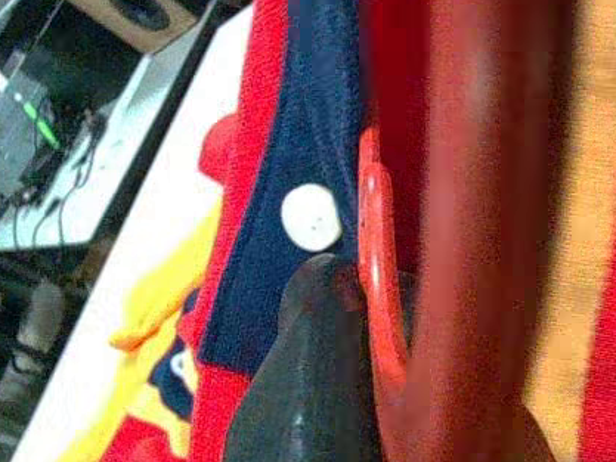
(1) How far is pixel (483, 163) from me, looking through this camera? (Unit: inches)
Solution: About 2.4 inches.
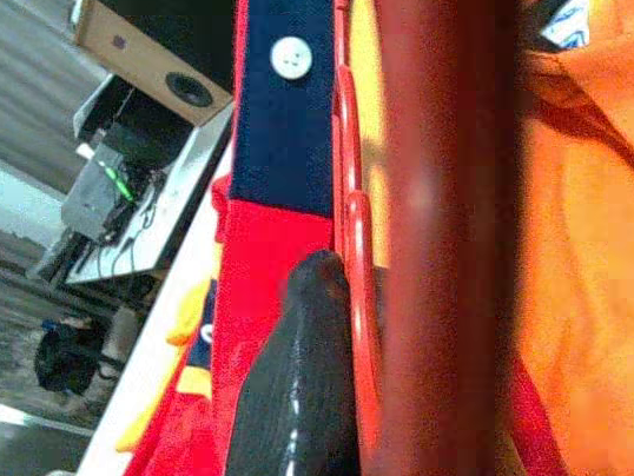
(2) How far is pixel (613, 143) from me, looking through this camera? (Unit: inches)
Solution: About 6.2 inches.
